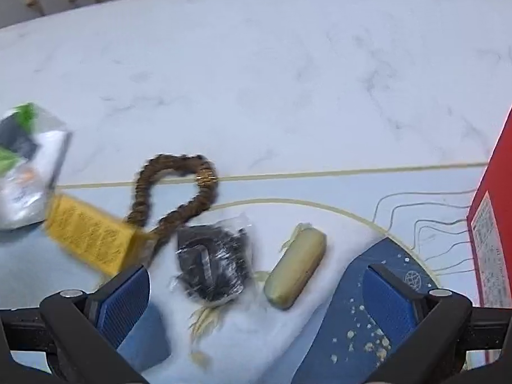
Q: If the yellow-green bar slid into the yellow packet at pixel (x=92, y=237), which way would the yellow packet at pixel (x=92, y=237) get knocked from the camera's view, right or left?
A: Left.
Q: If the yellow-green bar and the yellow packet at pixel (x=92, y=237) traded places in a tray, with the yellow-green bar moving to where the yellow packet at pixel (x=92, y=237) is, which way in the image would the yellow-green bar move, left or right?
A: Left.
